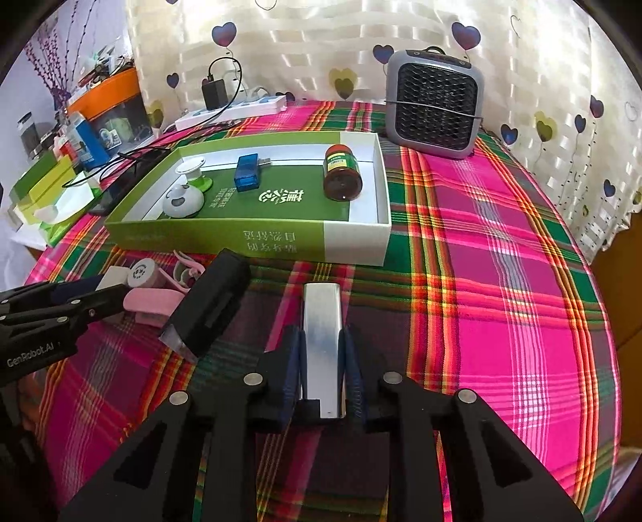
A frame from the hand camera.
If the camera image is displayed rotated a half-turn, which side, left or right, would the white round gadget be on relative to the brown bottle located at (341,173)? -> right
In the camera's view, should the gripper head right or left to get from the white round gadget to the brown bottle located at (341,173)? -> right
If the two were slid sideways, each keeping its distance from the camera, until they overlapped in the picture, which of the white round gadget or the silver metal bar would be on top? -> the silver metal bar
If the grey fan heater tows the black block located at (209,305) behind it, which way is the pair heading in the image, left or right? -> right
If a printed copy of the photo were rotated by 180 degrees once, where would the black block located at (209,305) be, left or right? -> right
Suppose the grey fan heater gets flicked horizontally so it crosses the whole picture before leaving. Does it go left or right? -> left
